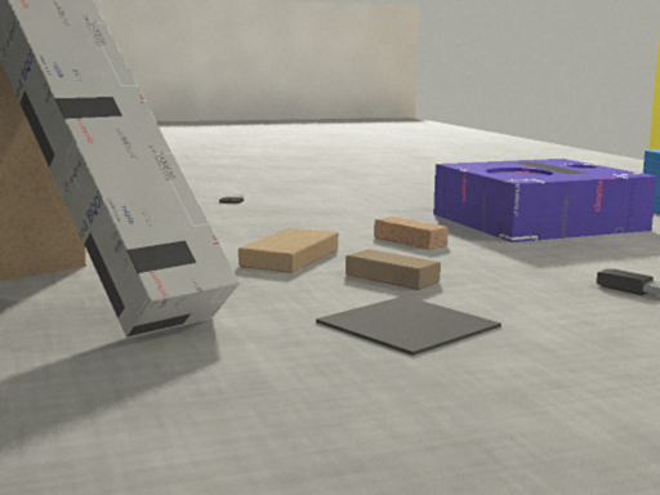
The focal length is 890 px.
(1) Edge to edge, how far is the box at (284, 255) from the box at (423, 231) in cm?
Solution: 5cm
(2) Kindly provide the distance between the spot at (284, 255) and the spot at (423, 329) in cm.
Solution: 14cm
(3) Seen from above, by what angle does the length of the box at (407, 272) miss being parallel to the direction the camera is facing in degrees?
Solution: 52°
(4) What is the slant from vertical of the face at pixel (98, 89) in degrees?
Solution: 44°
